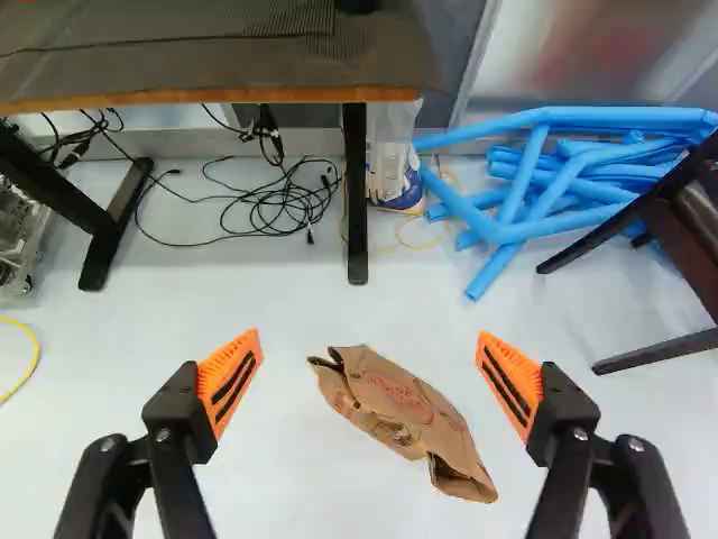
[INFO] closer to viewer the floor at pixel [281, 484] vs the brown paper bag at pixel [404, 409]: the brown paper bag
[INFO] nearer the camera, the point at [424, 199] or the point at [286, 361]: the point at [286, 361]
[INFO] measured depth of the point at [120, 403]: 73.8 centimetres
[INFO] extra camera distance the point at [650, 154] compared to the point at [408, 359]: 20.7 centimetres
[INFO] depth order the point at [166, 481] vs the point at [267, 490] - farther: the point at [267, 490]
